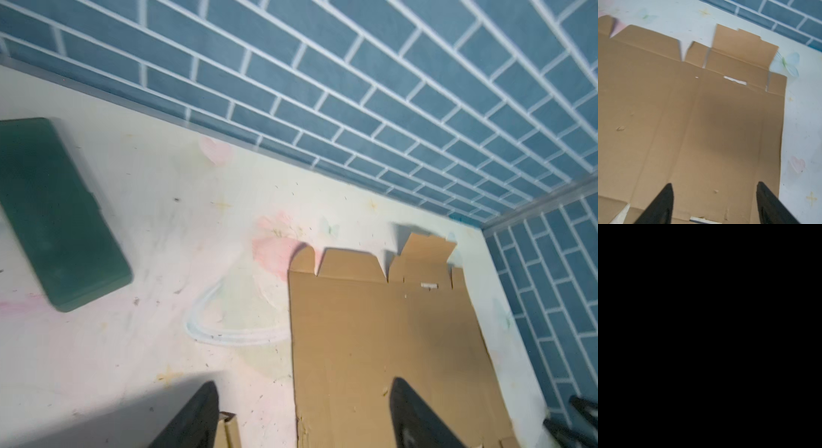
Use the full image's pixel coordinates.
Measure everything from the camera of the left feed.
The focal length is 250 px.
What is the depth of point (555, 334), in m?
0.65
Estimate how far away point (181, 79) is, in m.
0.37
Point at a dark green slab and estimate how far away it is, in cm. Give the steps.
Position in the image: (45, 213)
Endpoints: (6, 120), (96, 298)
Apparent span = sqrt((96 - 6)^2 + (298 - 120)^2) = 199 px
Actual span ≈ 19.9 cm
Distance from the camera = focal length * actual span / apparent span = 250 * 19.9 / 199 = 25.0 cm
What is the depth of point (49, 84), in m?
0.32
